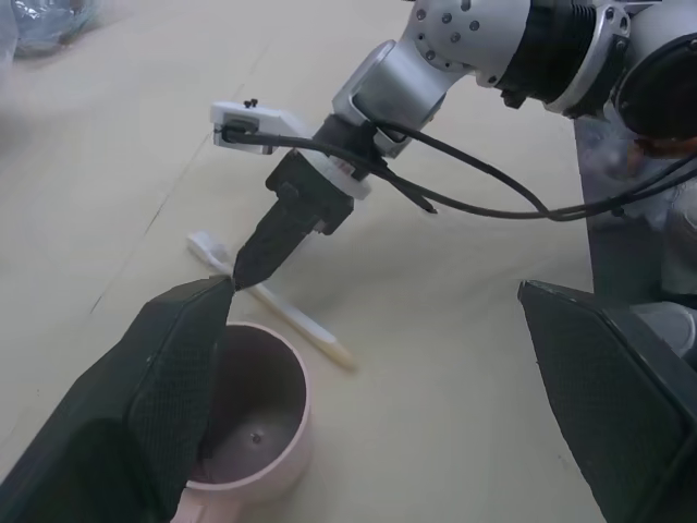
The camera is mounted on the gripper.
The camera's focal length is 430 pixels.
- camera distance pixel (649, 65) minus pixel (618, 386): 17.0 centimetres
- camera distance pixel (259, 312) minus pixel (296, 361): 11.2 centimetres
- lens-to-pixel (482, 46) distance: 25.5 centimetres
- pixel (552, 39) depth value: 25.0 centimetres
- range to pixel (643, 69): 24.0 centimetres
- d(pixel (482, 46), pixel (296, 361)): 21.3 centimetres
